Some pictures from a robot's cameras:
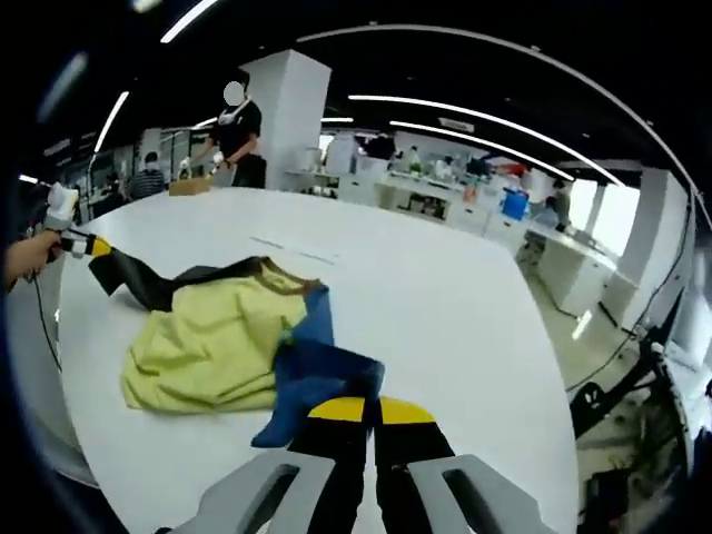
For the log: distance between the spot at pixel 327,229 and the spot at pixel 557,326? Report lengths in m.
They're about 2.38 m apart.
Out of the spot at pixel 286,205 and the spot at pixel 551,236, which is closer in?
It's the spot at pixel 286,205.
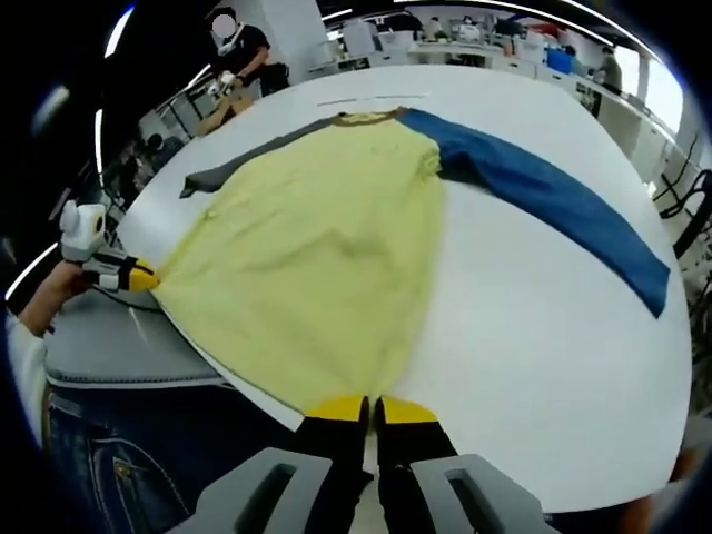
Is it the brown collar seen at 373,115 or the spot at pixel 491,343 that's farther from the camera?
Looks like the brown collar seen at 373,115.
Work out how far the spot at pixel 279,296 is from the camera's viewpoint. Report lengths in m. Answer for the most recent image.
Roughly 0.18 m.
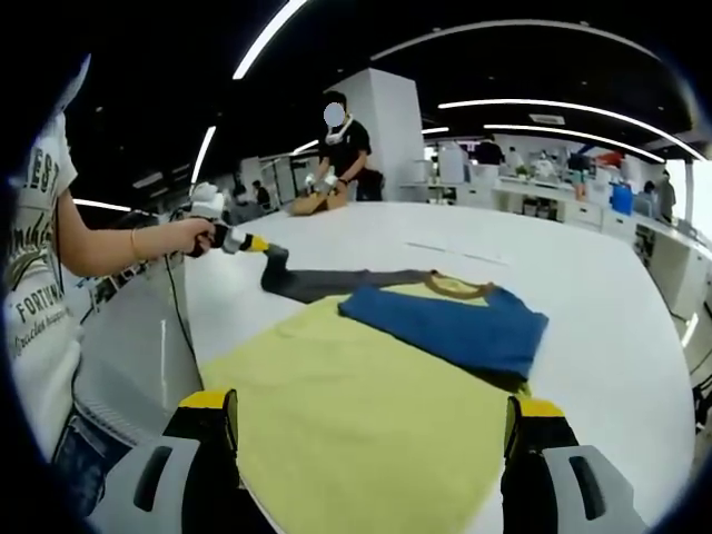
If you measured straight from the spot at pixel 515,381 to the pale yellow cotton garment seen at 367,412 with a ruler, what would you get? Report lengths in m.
It comes to 0.16 m.
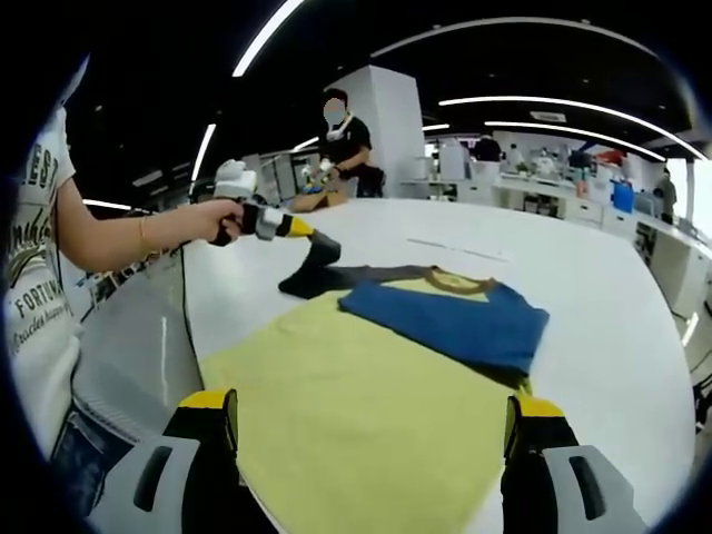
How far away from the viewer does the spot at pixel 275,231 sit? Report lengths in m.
It's 0.35 m away.
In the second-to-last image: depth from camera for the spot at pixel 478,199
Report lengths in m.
Around 2.16 m.
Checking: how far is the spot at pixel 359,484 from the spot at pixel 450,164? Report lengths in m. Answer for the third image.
Straight line: 2.75 m.
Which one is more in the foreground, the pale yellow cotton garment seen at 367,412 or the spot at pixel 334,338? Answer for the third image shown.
The closer one is the pale yellow cotton garment seen at 367,412.
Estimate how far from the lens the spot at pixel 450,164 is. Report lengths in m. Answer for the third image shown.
It's about 2.25 m away.
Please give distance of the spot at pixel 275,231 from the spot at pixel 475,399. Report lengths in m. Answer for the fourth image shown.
It comes to 0.36 m.
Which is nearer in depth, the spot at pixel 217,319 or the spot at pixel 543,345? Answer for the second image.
The spot at pixel 543,345, by the look of it.
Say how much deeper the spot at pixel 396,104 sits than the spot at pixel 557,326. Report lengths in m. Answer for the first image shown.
by 2.72 m
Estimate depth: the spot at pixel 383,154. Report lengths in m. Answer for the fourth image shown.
About 2.74 m from the camera.
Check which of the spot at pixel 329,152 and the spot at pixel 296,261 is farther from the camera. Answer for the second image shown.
The spot at pixel 329,152 is more distant.
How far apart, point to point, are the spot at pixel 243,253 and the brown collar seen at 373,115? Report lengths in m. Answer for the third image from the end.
0.31 m
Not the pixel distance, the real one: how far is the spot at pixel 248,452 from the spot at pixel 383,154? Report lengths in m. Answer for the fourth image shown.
Estimated: 3.20 m.
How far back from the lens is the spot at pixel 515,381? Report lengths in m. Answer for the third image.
Roughly 0.21 m from the viewpoint.
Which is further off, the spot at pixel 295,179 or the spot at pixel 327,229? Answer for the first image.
The spot at pixel 295,179, it's more distant.
